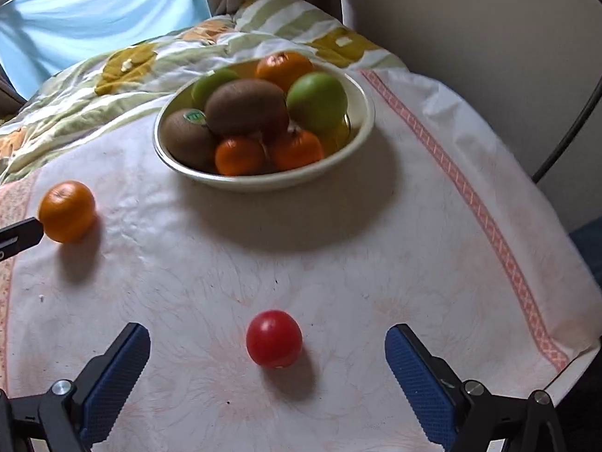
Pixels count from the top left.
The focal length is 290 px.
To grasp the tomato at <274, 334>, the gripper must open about 0.03 meters.
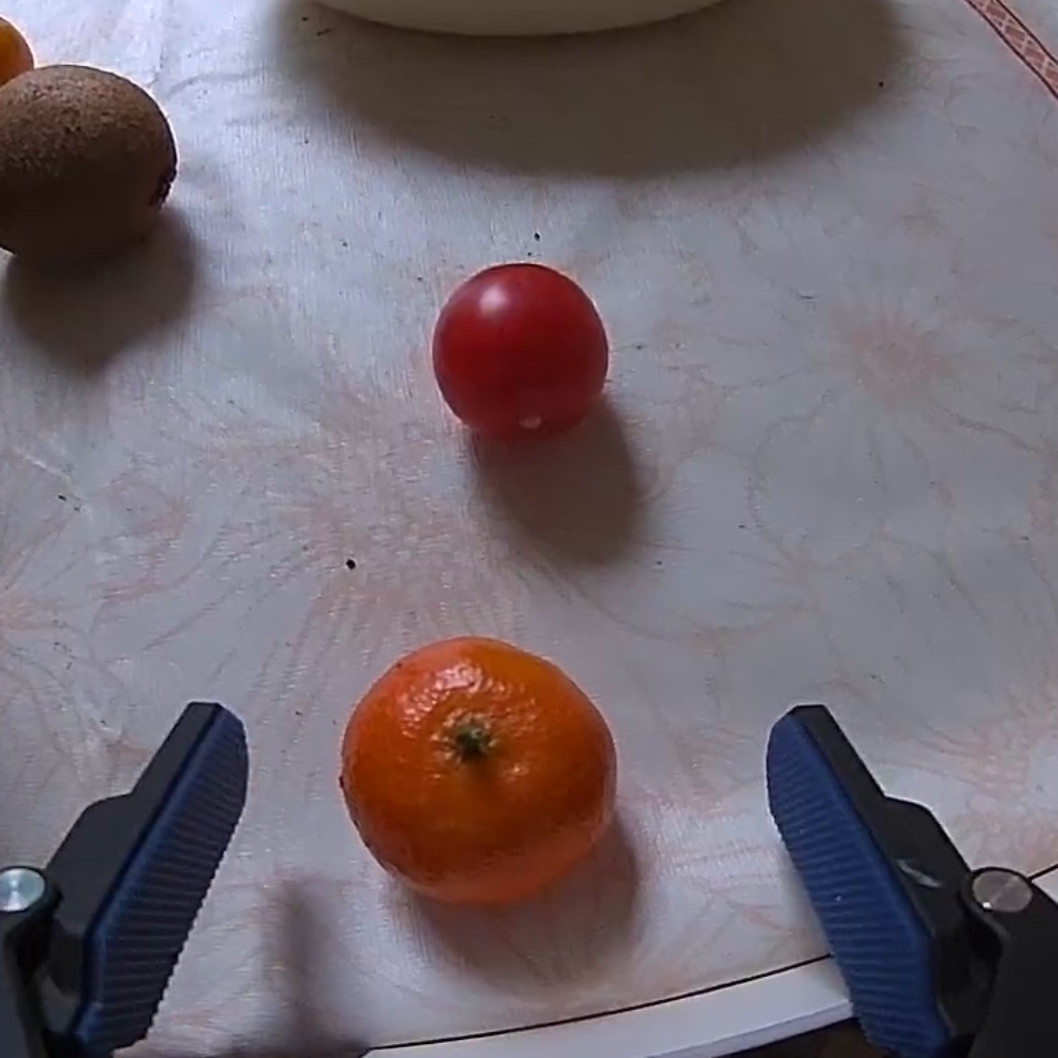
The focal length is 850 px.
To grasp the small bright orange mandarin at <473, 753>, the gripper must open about 0.04 meters.
